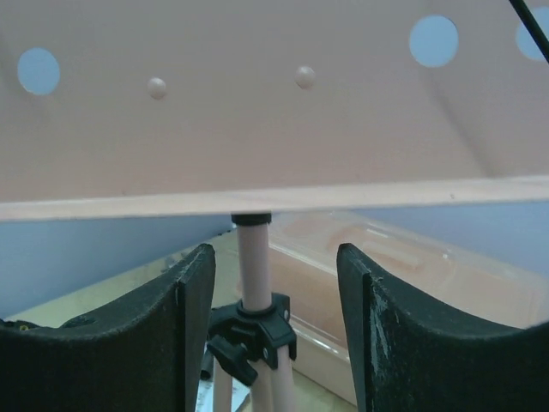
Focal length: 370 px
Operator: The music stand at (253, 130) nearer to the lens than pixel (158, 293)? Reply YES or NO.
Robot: NO
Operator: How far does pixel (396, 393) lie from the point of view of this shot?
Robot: Somewhere near 3.0 inches.
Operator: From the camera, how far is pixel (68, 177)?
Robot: 7.6 inches or so.
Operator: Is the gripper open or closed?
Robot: The gripper is open, with a clear gap between its fingers.
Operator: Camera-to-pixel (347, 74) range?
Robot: I'd estimate 7.0 inches.
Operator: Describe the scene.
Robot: Two black gripper fingers reach in from the bottom of the view, with a pale upright pole and a black clamp-like fitting between them. A broad, light panel with round holes and small bumps fills the top of the picture. Behind it all are a translucent plastic container and a bluish-grey background.
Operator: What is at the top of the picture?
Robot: It is a wide, light-coloured panel with round holes in it.
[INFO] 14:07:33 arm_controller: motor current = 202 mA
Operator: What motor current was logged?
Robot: The logged motor current was 202 mA.
